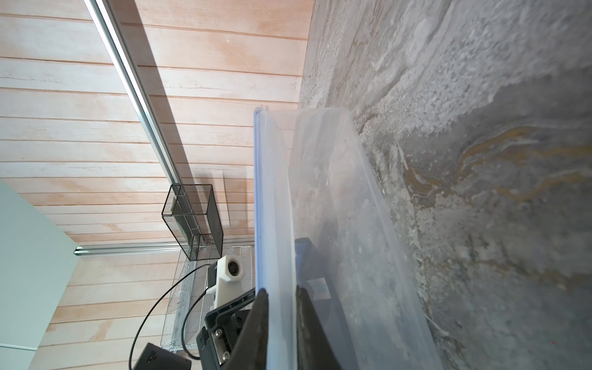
The camera sees the wall @ (225, 139) at a depth of 63.2 cm.
From the camera's viewpoint, the farther of the spot at pixel (95, 258) and the spot at pixel (192, 38) is the spot at pixel (95, 258).
The distance between the lens and the spot at pixel (293, 29) is 43.4 cm.
In this image, the depth of the spot at pixel (62, 285) is roughly 89.6 cm.
The range from the camera to the spot at pixel (463, 51) is 10.7 cm.
The distance from the camera to the spot at pixel (145, 160) comes out to 66.9 cm.
